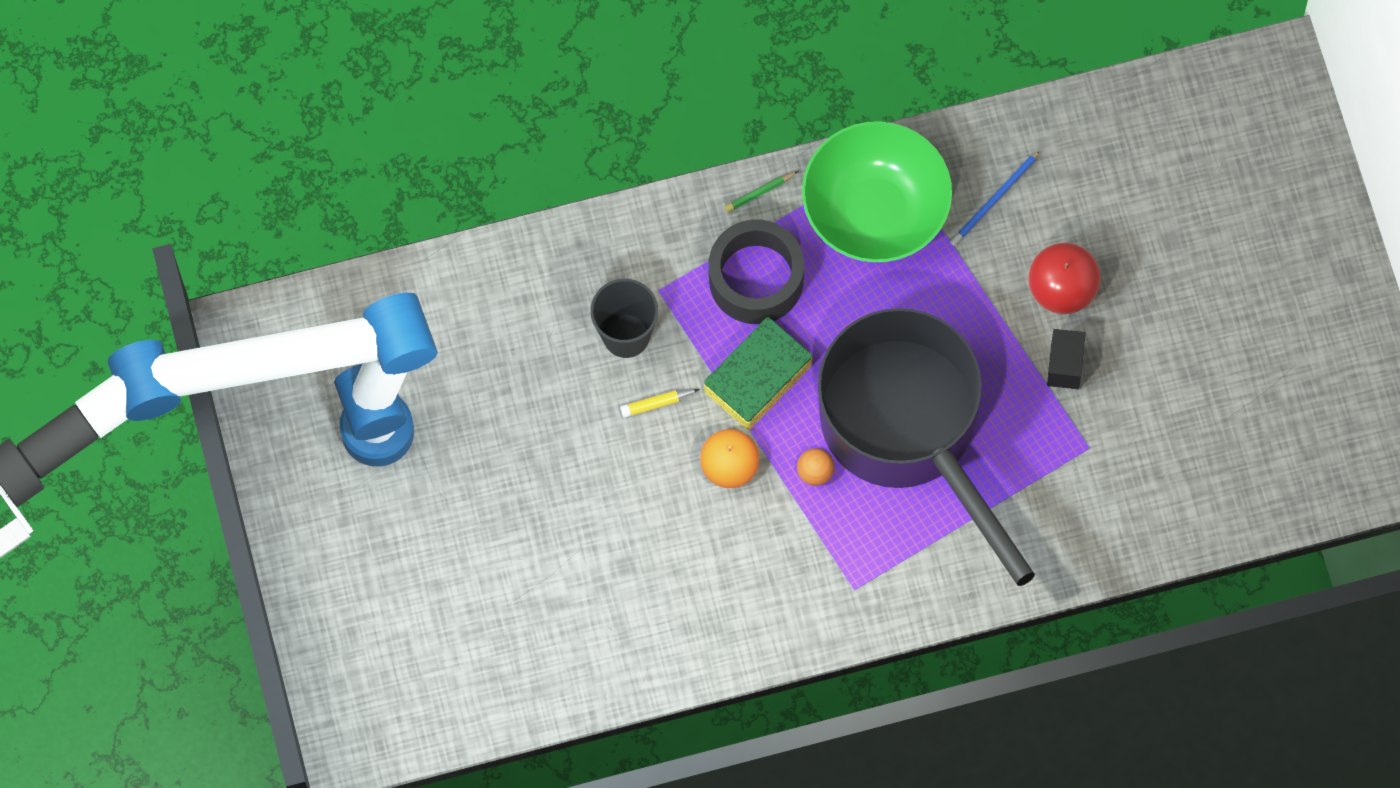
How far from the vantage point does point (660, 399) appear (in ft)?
18.277

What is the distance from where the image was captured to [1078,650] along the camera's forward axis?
6.430 metres

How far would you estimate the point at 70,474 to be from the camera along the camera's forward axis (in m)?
6.517

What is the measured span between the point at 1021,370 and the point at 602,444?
45.0 cm

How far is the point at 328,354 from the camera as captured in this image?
17.430 ft

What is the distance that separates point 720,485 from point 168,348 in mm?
1255

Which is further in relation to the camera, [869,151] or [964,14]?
[964,14]

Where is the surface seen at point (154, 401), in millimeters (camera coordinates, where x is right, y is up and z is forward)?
(-554, -8, 5362)

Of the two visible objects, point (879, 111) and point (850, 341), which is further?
point (879, 111)

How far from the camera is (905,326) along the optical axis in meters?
5.552

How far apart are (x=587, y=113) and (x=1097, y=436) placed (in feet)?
4.233

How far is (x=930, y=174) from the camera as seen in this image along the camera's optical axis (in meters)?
5.629

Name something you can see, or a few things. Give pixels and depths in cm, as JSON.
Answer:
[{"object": "pen", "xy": [994, 199], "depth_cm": 564.0}, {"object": "marker", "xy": [655, 402], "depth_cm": 557.0}]

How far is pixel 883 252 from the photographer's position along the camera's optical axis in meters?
5.612

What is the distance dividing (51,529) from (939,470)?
1472mm

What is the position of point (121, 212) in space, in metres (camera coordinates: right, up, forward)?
(-0.726, 0.228, 6.624)

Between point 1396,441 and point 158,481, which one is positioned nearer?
point 1396,441

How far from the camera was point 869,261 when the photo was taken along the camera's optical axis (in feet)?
18.283
